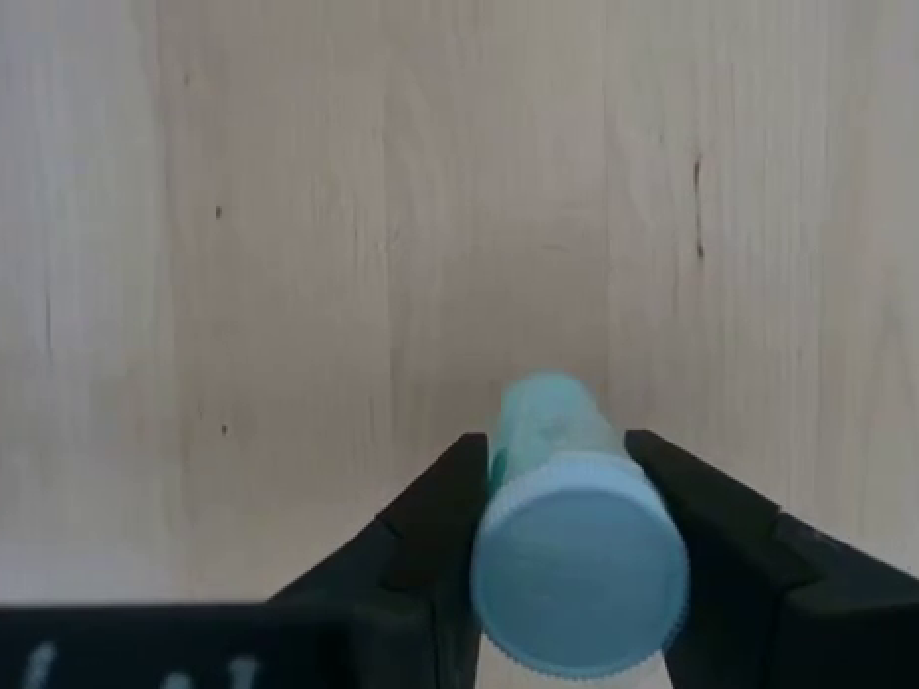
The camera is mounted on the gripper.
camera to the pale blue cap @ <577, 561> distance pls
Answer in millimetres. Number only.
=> 74
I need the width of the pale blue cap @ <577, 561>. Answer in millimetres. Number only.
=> 25
